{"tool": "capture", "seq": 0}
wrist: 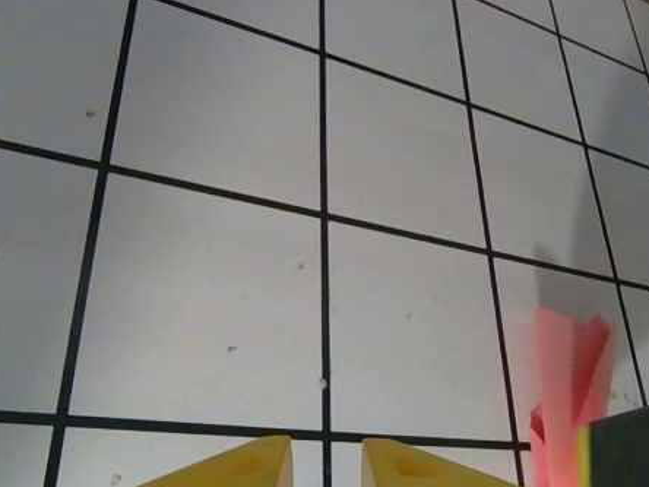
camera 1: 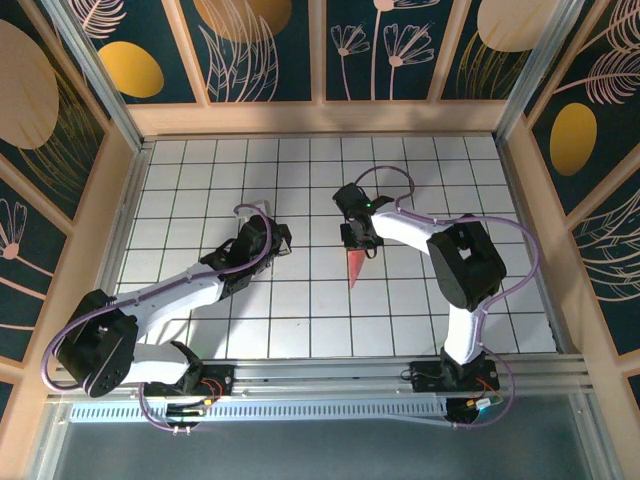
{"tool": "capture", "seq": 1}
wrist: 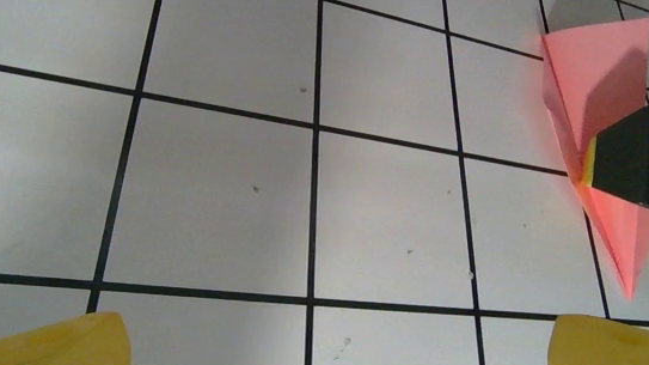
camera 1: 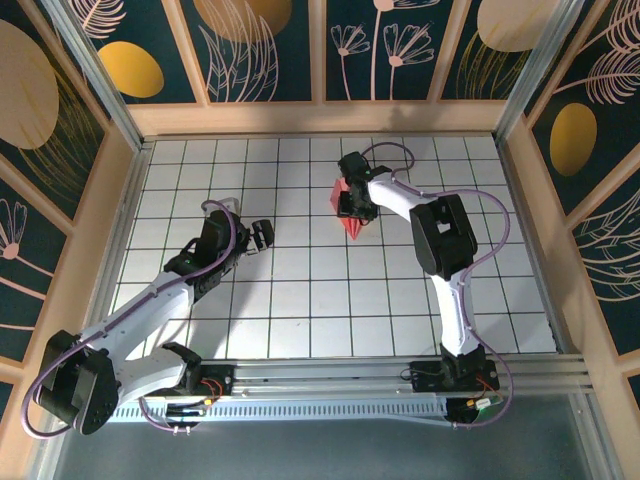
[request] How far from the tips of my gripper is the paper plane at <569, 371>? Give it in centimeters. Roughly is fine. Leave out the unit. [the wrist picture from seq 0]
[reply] 25
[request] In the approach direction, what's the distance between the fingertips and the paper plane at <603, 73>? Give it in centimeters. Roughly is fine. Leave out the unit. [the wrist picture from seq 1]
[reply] 28
